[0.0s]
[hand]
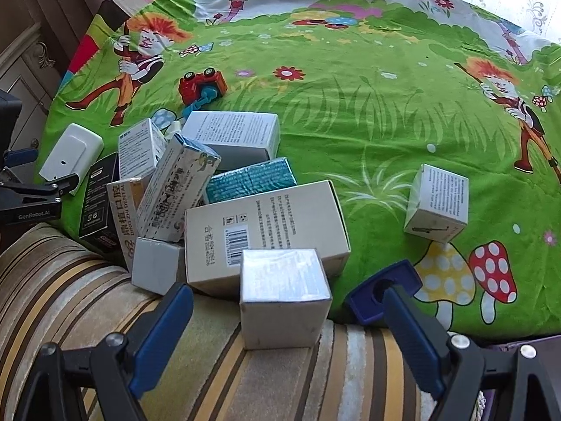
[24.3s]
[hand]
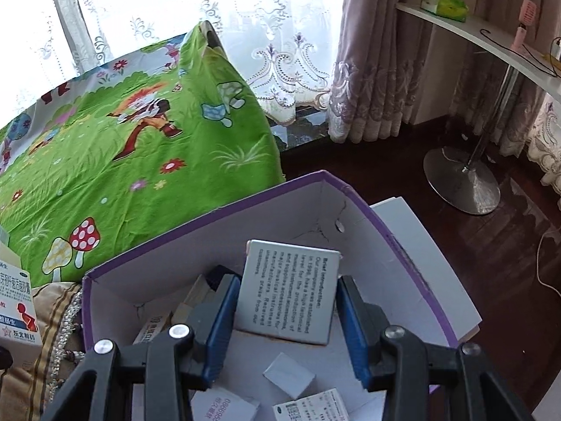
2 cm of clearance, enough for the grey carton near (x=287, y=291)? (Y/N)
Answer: N
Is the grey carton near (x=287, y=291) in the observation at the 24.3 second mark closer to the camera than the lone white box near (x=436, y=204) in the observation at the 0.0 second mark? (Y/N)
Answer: Y
